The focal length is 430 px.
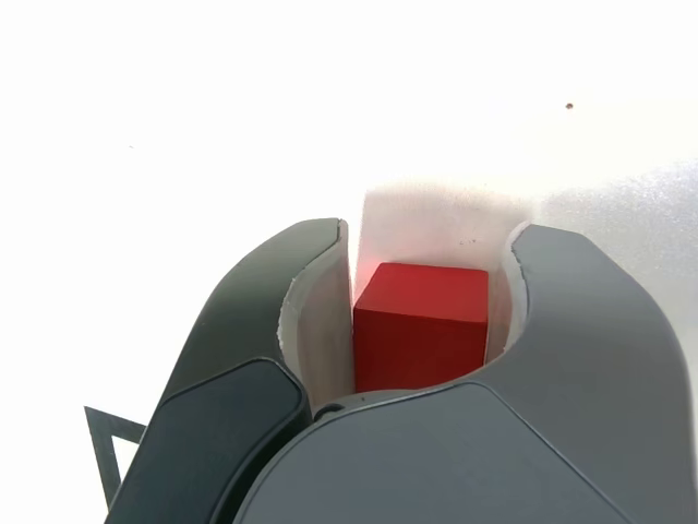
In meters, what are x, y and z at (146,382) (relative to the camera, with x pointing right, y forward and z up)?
(-0.112, 0.238, -0.067)

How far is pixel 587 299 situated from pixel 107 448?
30.1 centimetres

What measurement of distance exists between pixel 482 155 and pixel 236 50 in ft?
0.322

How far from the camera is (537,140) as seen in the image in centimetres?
13.7

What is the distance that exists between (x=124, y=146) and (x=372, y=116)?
11.4cm

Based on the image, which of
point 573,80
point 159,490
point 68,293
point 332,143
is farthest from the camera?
point 68,293

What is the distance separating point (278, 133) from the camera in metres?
0.163

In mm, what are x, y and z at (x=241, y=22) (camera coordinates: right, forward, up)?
(-38, 153, 87)

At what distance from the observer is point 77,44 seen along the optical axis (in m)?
0.178

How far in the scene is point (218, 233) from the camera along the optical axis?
0.188 metres

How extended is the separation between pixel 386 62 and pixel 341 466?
130mm

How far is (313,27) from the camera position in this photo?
0.480 ft

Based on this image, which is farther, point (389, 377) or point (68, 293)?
point (68, 293)

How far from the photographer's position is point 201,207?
0.186 metres

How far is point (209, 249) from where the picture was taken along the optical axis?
192 millimetres

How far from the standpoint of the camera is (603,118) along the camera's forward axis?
0.129 meters

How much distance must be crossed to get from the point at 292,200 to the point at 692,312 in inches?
5.73

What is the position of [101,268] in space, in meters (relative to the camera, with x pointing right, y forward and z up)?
(-0.126, 0.218, -0.003)

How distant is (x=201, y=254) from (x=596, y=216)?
0.522ft

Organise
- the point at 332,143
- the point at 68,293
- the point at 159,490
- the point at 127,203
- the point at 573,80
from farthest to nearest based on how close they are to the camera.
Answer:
the point at 68,293, the point at 127,203, the point at 332,143, the point at 573,80, the point at 159,490

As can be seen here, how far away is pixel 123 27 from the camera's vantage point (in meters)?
0.169

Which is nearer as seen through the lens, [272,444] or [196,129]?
[272,444]
